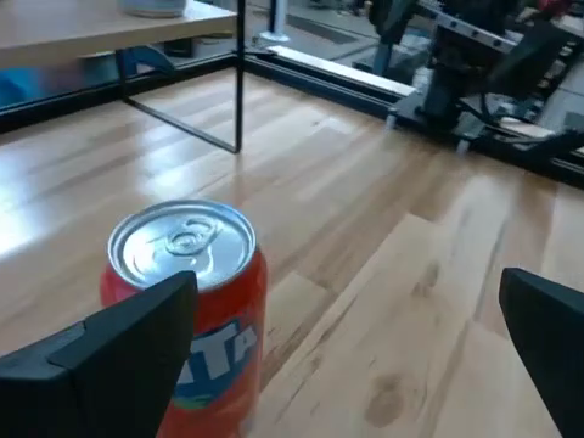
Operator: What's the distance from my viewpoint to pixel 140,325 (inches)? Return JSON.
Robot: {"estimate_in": 3.1}
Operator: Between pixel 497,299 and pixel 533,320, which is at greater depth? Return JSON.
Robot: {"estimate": "pixel 497,299"}
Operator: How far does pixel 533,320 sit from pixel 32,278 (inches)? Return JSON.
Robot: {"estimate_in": 12.5}
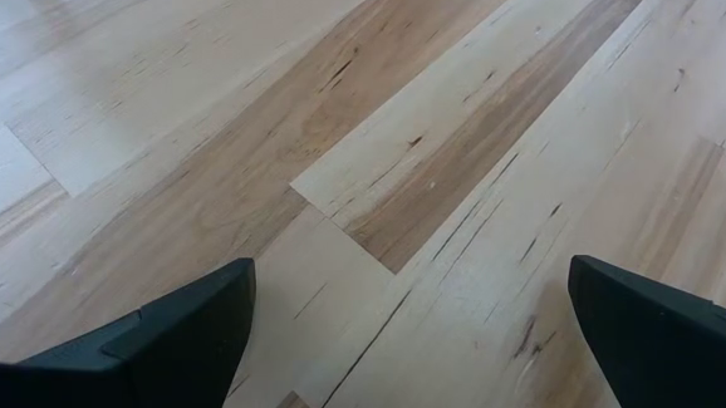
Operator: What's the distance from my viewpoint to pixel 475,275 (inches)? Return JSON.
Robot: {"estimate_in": 4.6}
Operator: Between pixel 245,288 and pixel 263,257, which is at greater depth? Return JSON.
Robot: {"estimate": "pixel 263,257"}
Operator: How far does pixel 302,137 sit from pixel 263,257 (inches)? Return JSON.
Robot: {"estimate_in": 1.8}
